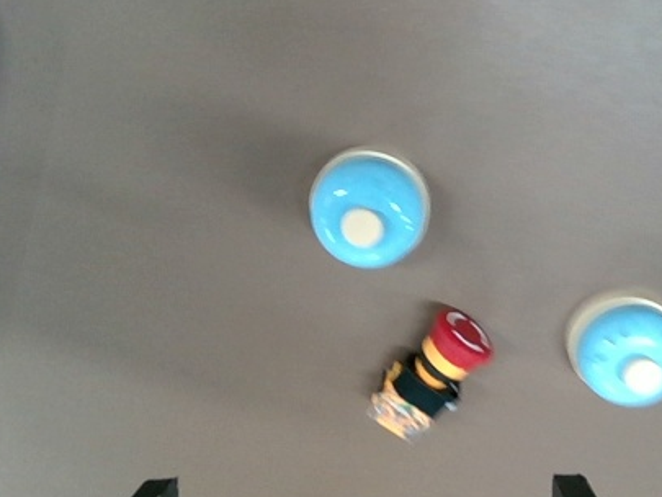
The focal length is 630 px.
Q1. Measure the spot at 161,250 to the spot at 656,219, straight line.
1. 282 mm
2. 143 mm
3. 1108 mm
4. 559 mm
A1. 1.

Q2. What's the distance from my viewpoint to the spot at 481,242?
1. 555 mm
2. 349 mm
A2. 2.

Q3. Find the distance between the spot at 656,219 and the camera.
1. 127 mm
2. 80 mm
3. 204 mm
4. 326 mm
A3. 4.

Q4. Of the two, the spot at 520,141 and the spot at 161,250, which one is farther back?
1. the spot at 520,141
2. the spot at 161,250
A4. 2.

